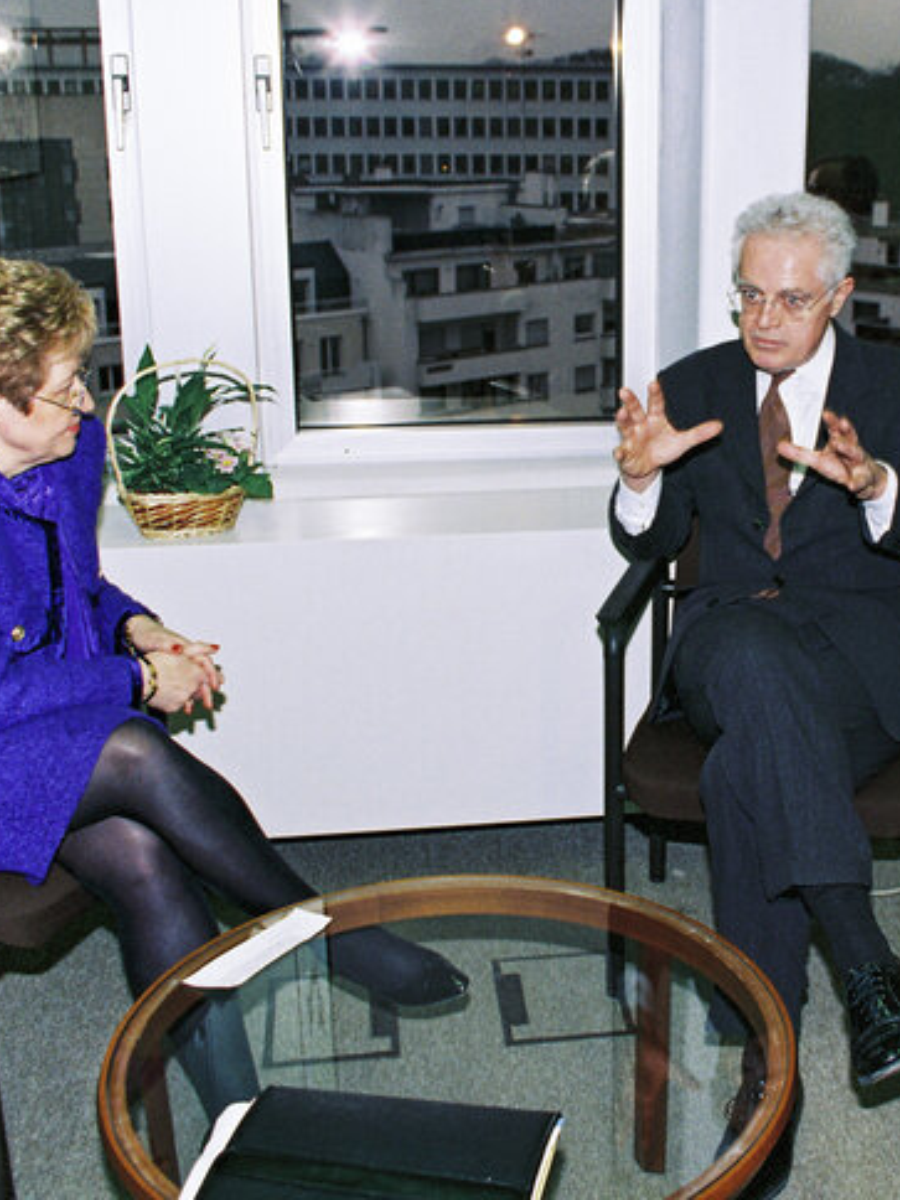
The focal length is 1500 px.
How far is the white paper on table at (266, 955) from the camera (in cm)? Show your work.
Edge pixels: (200, 990), (322, 911)
Actual size ≈ 18.2 cm
Size in the image = √((322 − 200)² + (990 − 911)²) = 145 px
Distance from the camera = focal length × actual size / size in the image = 1500 × 18.2 / 145 = 188.3 cm
